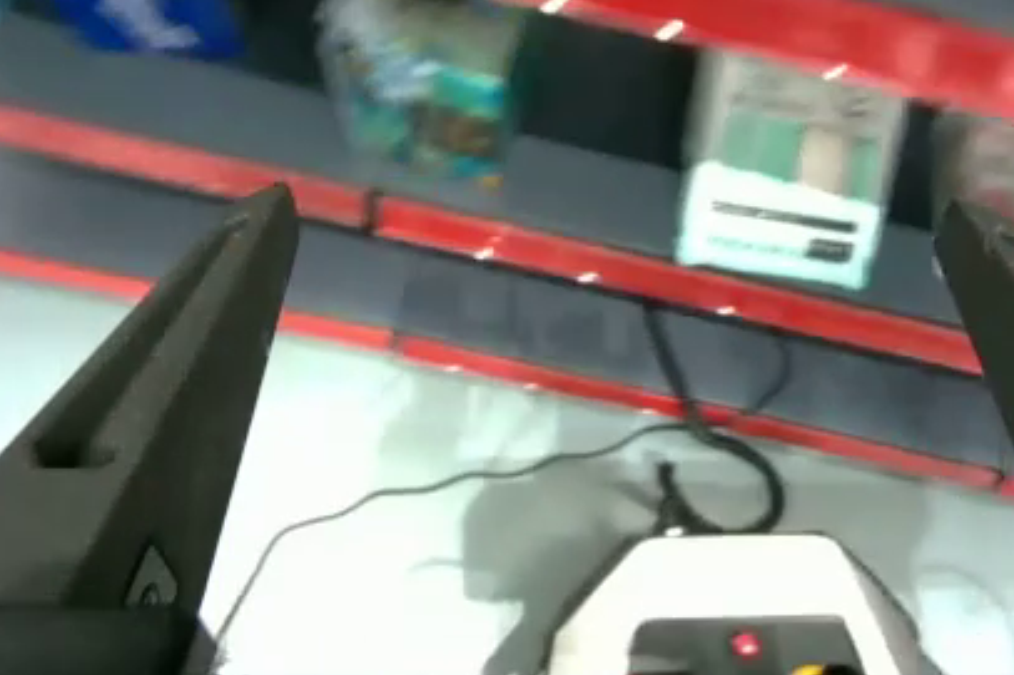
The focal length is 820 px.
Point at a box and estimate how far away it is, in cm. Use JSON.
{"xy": [793, 145], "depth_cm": 71.7}
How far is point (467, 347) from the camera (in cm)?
109.3
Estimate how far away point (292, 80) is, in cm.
76.6
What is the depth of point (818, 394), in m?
1.157
